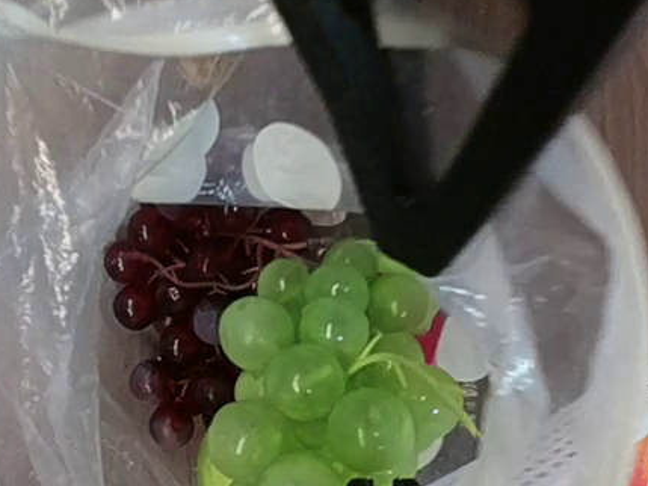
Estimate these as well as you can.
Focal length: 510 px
The spot at (172,224) and the spot at (85,465): which of them is farther from the lens? Tell me briefly.
Answer: That's the spot at (85,465).
Range to the spot at (248,331)? Tell me briefly.
Answer: 11.9 cm from the camera.
Estimate how far from the lens the spot at (639,130) is. Tell me briefly.
Answer: The camera is 33.1 cm from the spot at (639,130).
Need depth of the spot at (227,400) from the camera. Tell me briefly.
Answer: Its depth is about 20.6 cm.
How far is the spot at (85,465) located from the spot at (172,224)? Tell me briefly.
Answer: 14.4 cm or so.
In this picture, how far from the camera is the spot at (423,166)? Tell me briefly.
Answer: 9.3 cm or so.
Please estimate how far the spot at (639,130) lies from the spot at (227,400). Tell me briefly.
Answer: approx 34.1 cm
How long would a straight line from the spot at (423,166) to the spot at (434,165) be? Tell me briefly.
Answer: Close to 0.3 cm.
